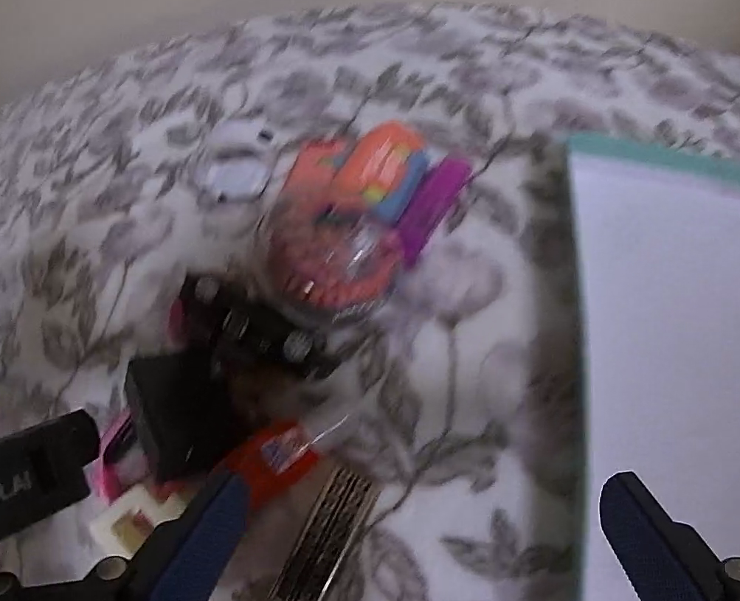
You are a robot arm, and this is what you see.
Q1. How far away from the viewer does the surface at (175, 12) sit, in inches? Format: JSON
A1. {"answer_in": 18.2}

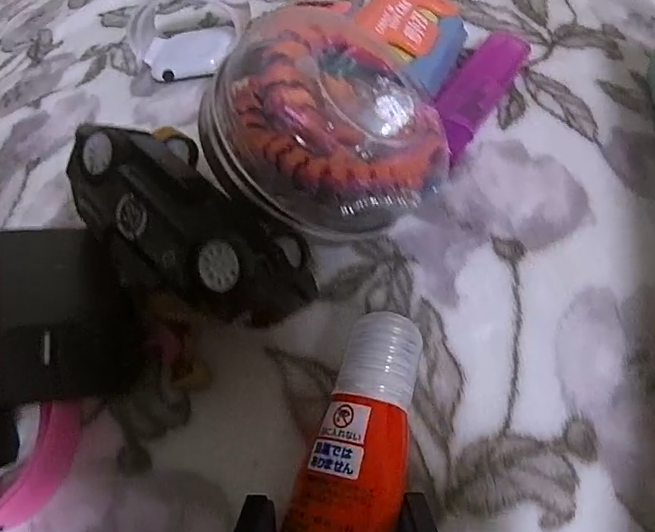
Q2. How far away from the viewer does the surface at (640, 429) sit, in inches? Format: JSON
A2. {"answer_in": 4.5}

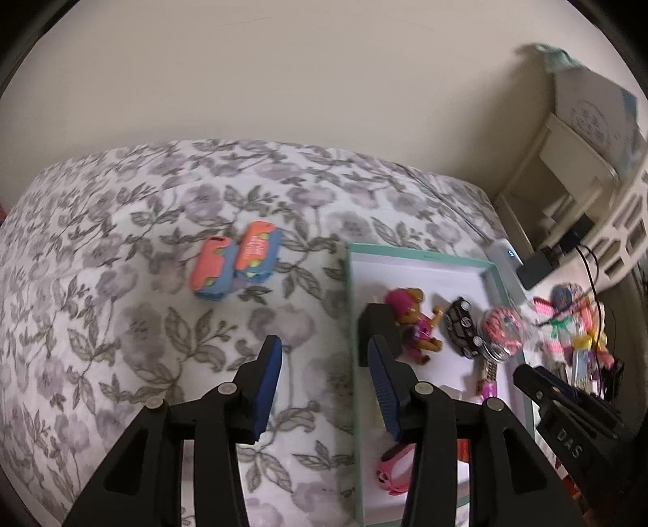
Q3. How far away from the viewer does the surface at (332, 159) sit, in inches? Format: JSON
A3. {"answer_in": 16.0}

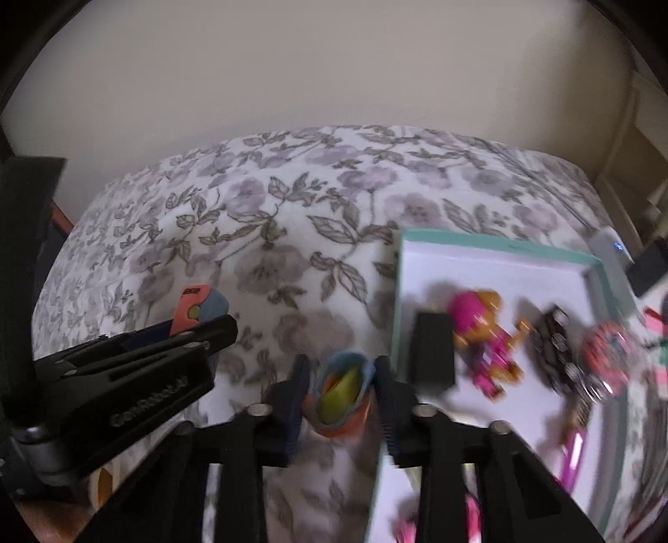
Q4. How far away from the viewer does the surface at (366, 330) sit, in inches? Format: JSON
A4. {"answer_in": 7.9}

